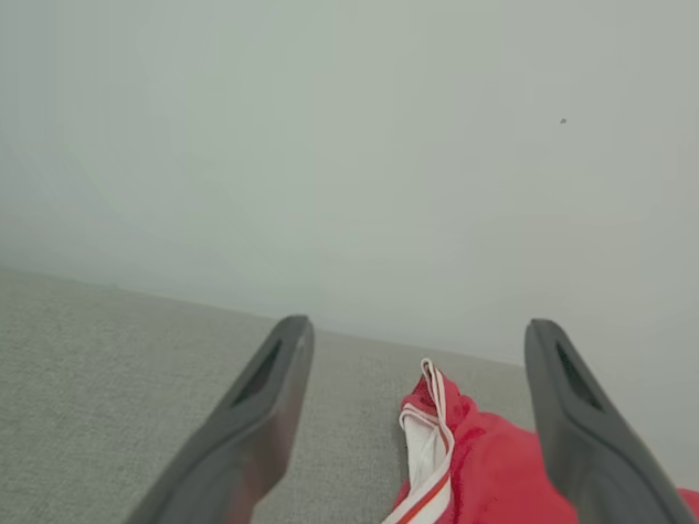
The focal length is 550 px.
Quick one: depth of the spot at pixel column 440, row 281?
~0.590 m.
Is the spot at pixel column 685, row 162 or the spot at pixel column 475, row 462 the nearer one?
The spot at pixel column 475, row 462.
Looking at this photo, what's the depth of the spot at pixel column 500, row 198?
~0.551 m.
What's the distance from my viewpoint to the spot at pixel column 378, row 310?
~0.607 m.
